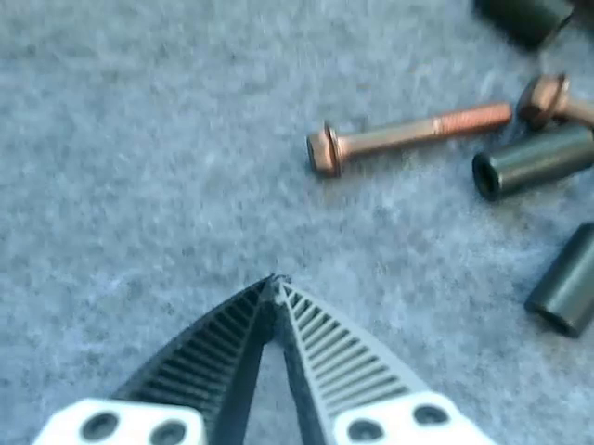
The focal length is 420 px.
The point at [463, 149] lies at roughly 15.5 centimeters from the camera.
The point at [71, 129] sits 17.5 centimeters from the camera.
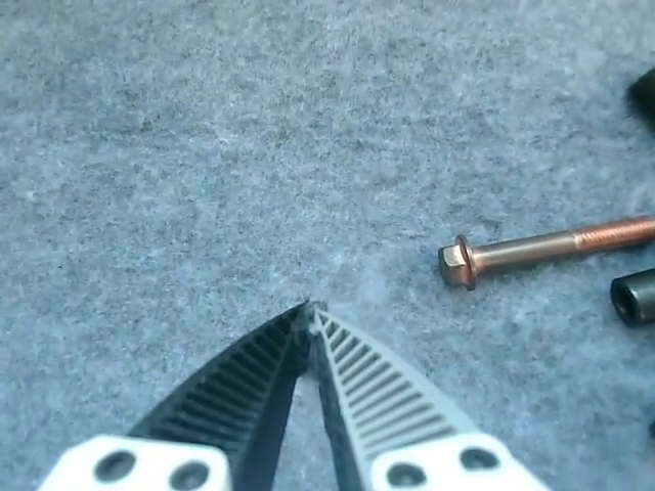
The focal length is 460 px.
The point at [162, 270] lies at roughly 19.3 centimeters from the camera.
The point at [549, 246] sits 16.3 centimeters from the camera.
